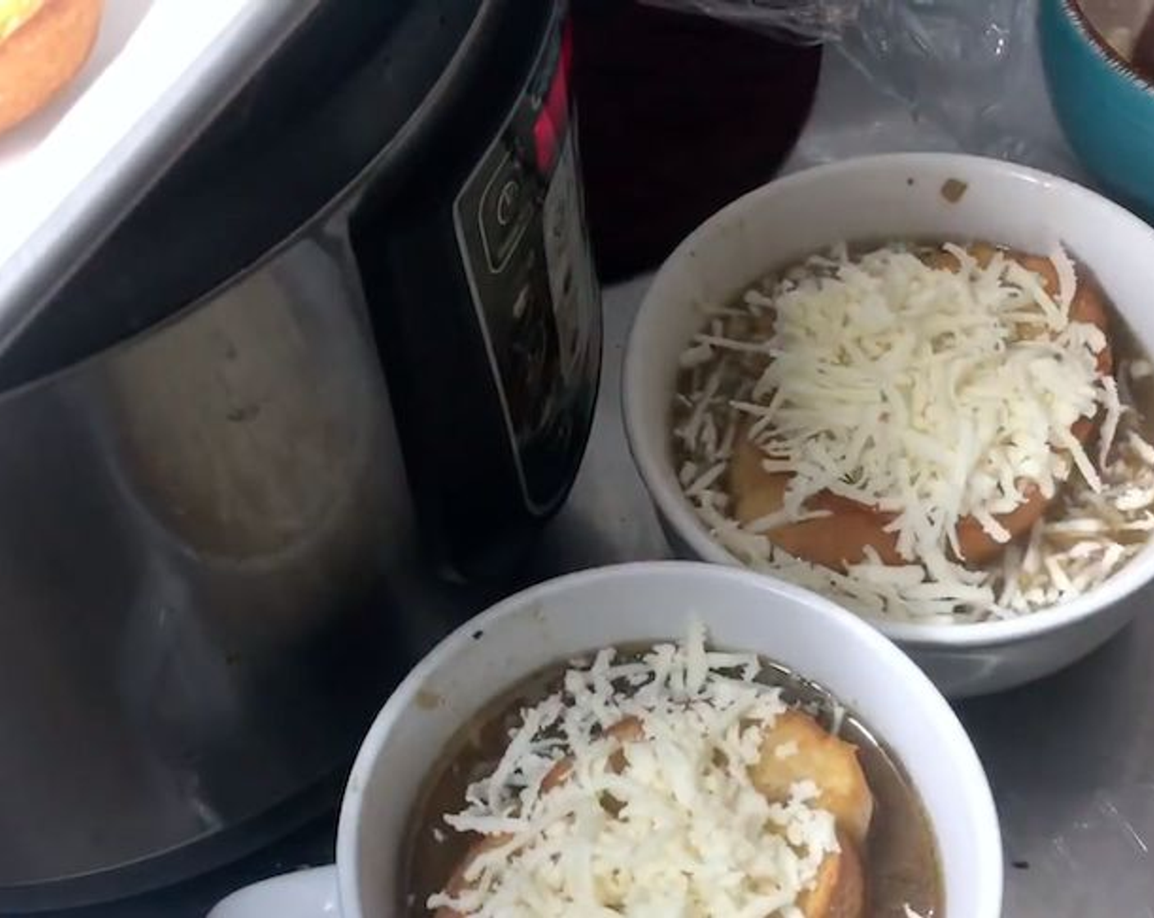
* **the control button at column 505, row 212 z-depth (inches):** 22.0
* **the control button at column 505, row 212 tip-to-tip length (inches):** 0.9
* **the toasted bread slice in soup at column 867, row 520 longest dimension (inches):** 3.7
* **measured distance the control button at column 505, row 212 to the toasted bread slice in soup at column 867, row 520 (inches):** 5.8
